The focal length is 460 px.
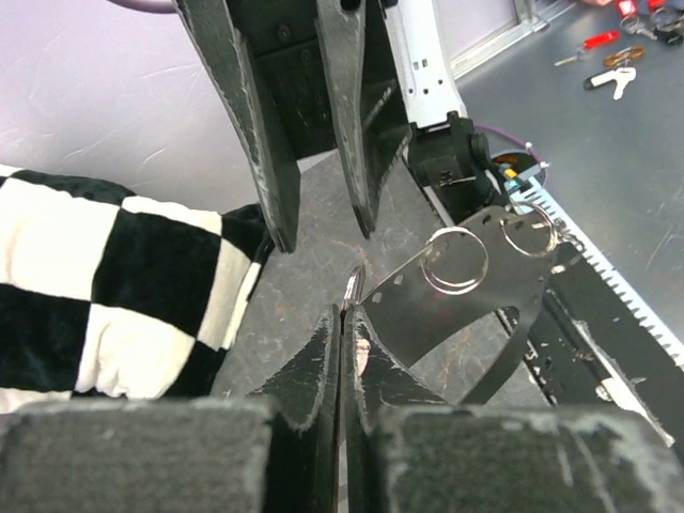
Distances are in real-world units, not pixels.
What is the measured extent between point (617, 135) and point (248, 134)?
0.57 m

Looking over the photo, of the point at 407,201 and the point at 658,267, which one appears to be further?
the point at 407,201

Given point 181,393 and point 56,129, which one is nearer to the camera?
point 181,393

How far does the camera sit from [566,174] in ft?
1.89

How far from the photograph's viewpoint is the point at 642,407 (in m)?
0.41

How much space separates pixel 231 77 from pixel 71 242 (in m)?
0.53

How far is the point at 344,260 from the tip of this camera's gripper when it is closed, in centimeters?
53.3

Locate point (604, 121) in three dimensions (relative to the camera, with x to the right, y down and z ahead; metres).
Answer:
(0.342, -0.176, 0.593)

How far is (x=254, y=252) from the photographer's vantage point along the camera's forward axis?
758 mm

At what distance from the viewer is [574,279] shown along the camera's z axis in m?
0.50

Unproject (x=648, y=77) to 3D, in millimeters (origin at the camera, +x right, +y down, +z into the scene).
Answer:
(403, -236, 597)

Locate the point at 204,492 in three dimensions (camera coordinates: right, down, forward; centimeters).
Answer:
(-0.9, 1.5, 3.0)

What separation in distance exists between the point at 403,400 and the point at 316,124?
163 millimetres

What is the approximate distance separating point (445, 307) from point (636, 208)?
463mm

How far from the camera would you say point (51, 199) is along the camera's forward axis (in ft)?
2.06

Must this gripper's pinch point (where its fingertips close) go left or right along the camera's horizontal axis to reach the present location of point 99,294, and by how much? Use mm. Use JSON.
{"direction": "left", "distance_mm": 306}

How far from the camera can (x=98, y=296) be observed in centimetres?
58.6

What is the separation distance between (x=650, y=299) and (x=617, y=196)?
137mm

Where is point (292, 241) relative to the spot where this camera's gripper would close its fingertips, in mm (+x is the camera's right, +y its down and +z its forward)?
(-18, -25, 18)

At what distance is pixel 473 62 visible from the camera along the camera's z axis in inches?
30.73

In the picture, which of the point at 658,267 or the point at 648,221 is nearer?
the point at 658,267

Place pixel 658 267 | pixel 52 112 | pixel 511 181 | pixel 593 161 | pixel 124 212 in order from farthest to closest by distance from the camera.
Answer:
1. pixel 52 112
2. pixel 124 212
3. pixel 511 181
4. pixel 593 161
5. pixel 658 267

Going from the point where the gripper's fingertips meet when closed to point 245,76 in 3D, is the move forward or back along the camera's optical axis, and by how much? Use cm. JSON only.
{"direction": "forward", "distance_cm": 2.3}

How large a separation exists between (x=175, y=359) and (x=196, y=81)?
1.402 ft

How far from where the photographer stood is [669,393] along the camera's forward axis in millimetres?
404

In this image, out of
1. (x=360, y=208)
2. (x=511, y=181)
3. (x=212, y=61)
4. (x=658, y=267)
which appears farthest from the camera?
(x=511, y=181)

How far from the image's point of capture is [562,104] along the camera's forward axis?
0.64 meters
